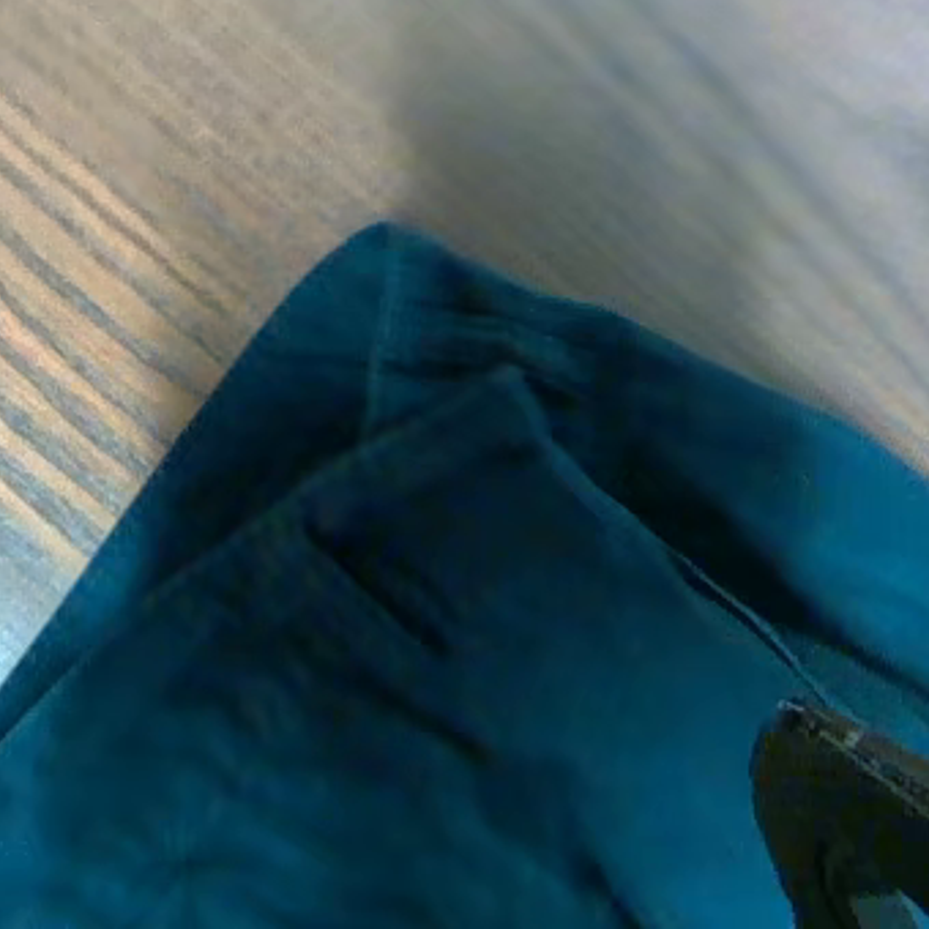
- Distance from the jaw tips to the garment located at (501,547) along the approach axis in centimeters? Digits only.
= 11.6
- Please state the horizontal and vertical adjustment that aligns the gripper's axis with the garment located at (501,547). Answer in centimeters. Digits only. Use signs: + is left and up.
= (-4.0, -4.9)
